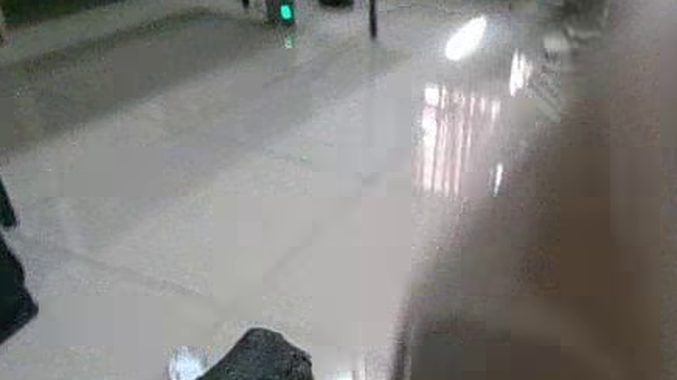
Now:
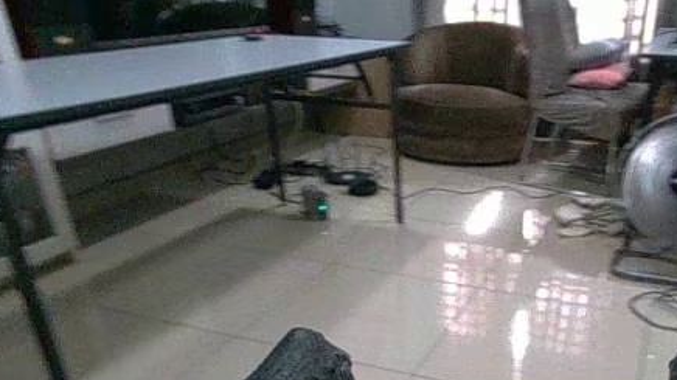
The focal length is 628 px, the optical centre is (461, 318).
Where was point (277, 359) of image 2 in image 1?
on the gripper
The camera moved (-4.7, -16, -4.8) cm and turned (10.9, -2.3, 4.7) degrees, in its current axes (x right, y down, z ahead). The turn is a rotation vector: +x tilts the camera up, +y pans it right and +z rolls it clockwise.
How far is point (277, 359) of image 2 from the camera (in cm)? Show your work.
Match in image 1: it moves with the camera, so can't triangulate
Estimated depth: about 10.3 cm
